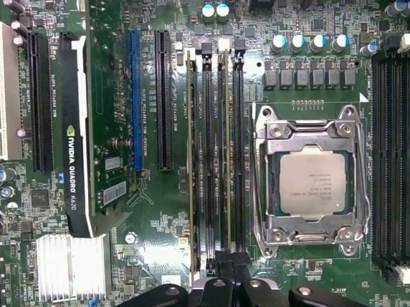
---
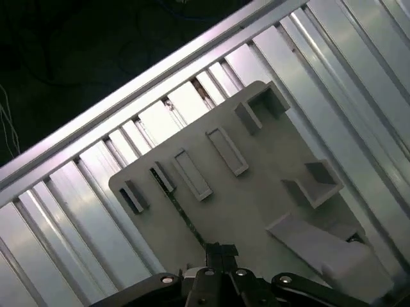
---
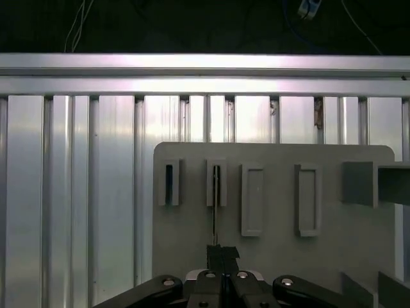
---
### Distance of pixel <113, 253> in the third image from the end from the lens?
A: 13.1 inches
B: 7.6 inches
B: 7.6 inches

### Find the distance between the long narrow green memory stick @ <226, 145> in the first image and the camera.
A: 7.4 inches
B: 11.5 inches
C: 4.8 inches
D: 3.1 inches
A: 7.4 inches

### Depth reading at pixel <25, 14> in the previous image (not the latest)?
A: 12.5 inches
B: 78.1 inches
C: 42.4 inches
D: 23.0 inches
C: 42.4 inches

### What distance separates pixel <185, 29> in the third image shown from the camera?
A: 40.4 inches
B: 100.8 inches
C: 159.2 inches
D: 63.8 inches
A: 40.4 inches

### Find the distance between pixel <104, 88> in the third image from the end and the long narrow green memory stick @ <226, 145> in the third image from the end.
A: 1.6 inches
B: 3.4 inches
B: 3.4 inches

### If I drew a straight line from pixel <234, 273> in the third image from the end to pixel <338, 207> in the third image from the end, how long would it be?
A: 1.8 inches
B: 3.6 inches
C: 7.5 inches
B: 3.6 inches

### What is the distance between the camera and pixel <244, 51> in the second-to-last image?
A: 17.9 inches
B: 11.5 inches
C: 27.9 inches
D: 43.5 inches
B: 11.5 inches

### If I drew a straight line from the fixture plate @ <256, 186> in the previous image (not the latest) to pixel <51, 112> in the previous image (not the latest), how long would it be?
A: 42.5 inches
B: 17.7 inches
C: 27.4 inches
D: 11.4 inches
A: 42.5 inches

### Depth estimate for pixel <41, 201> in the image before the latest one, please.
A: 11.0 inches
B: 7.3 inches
A: 11.0 inches

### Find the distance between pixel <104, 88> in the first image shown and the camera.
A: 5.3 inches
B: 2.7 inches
A: 5.3 inches

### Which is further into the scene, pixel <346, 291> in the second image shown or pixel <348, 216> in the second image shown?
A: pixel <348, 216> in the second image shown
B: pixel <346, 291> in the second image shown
A: pixel <348, 216> in the second image shown

